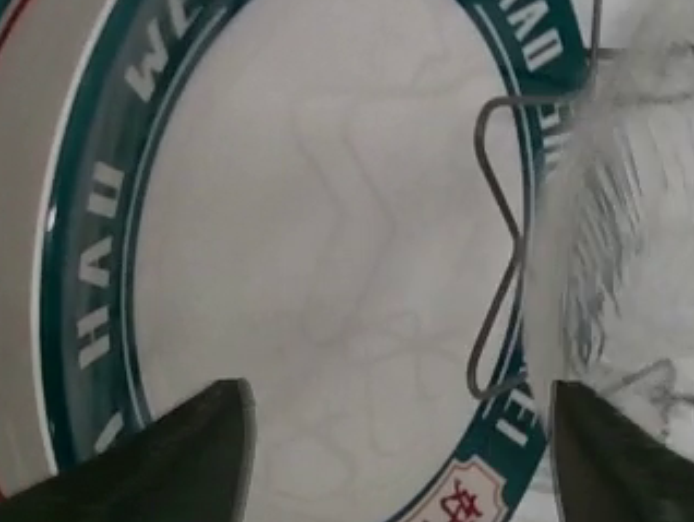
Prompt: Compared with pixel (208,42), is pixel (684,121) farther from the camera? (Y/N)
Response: Y

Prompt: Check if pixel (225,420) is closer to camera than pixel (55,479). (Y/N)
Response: N

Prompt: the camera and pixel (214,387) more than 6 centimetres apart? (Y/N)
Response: Y

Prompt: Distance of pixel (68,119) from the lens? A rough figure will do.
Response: 14 centimetres

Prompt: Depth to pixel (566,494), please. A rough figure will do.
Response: 13 centimetres

